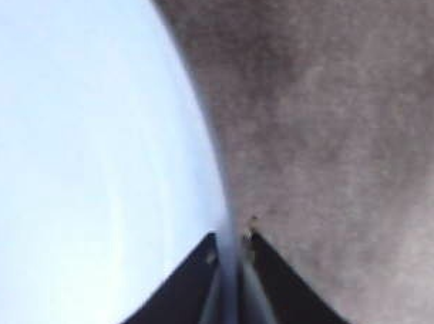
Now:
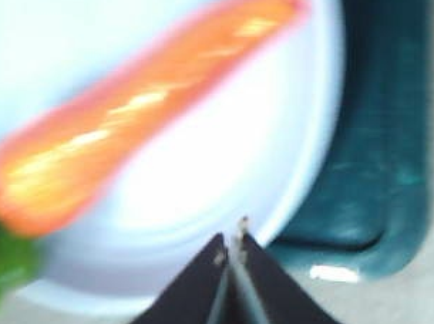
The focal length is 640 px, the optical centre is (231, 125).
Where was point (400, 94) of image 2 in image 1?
out of view
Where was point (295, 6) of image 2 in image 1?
out of view
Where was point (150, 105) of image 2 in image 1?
out of view
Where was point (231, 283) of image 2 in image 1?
on the gripper
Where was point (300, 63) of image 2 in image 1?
out of view
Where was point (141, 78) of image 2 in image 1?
out of view
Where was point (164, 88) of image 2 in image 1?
out of view
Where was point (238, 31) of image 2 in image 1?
out of view
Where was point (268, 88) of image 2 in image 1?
out of view
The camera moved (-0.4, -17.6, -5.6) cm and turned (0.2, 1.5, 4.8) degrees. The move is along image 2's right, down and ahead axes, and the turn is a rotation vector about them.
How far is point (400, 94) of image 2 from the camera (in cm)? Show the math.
Same point in image 1: out of view, so can't triangulate
Depth by eye ≈ 21.9 cm
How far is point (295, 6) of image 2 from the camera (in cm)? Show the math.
Same point in image 1: out of view, so can't triangulate
Depth by eye ≈ 21.1 cm
